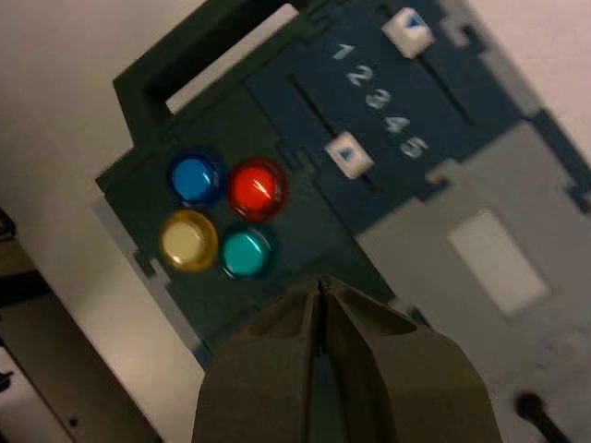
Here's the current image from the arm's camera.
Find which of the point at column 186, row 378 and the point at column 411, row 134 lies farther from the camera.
The point at column 186, row 378
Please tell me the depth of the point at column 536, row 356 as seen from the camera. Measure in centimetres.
Approx. 18.9 cm
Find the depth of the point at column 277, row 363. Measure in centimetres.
Approx. 7.6 cm
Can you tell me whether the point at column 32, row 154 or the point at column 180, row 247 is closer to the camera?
The point at column 180, row 247
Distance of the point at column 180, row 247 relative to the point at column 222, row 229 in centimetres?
Approx. 2.4 cm
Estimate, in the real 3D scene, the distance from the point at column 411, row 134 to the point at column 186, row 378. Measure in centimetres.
Approx. 24.8 cm
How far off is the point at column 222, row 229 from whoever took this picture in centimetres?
Approx. 21.0 cm
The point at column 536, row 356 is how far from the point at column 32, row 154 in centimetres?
Approx. 37.9 cm
